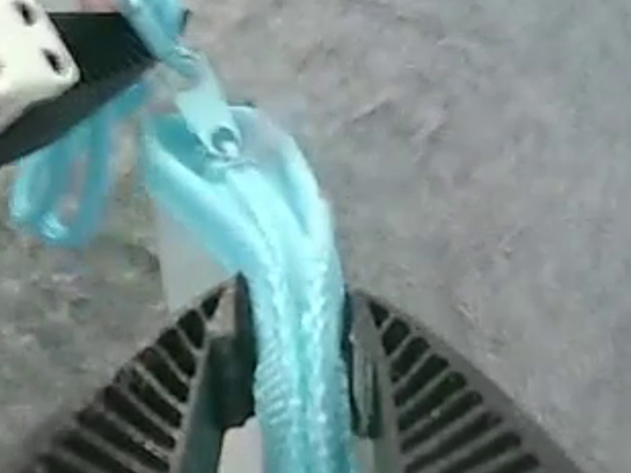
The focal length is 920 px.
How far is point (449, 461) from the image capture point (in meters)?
0.097

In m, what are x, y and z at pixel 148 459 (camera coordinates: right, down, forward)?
(-0.017, 0.023, 0.098)

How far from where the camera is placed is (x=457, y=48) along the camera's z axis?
380 millimetres

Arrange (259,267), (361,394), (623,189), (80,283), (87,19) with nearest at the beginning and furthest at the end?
(361,394), (259,267), (87,19), (80,283), (623,189)

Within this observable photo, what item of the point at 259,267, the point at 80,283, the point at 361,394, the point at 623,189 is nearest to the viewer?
the point at 361,394

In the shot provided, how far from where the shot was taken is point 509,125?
37.5 cm

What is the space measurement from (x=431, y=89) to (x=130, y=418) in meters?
0.286

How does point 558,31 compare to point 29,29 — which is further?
point 558,31

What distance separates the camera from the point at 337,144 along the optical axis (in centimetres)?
35.1

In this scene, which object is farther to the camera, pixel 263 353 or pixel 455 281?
pixel 455 281

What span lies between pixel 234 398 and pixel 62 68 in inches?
2.97

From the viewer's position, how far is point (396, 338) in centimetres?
12.4

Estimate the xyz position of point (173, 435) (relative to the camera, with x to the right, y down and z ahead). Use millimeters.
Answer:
(-15, 21, 101)

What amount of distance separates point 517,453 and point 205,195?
0.075m

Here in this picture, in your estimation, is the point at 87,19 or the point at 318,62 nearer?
the point at 87,19

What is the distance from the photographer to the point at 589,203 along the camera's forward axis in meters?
0.373

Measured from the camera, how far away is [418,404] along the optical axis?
0.349 ft

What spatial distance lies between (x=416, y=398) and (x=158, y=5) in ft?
0.397

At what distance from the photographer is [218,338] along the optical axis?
0.396 ft

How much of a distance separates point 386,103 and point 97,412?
27.4 cm

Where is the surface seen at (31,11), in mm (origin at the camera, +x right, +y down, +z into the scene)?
(-50, -40, 163)

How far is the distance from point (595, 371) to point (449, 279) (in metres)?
0.066

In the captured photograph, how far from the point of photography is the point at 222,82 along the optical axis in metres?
0.345
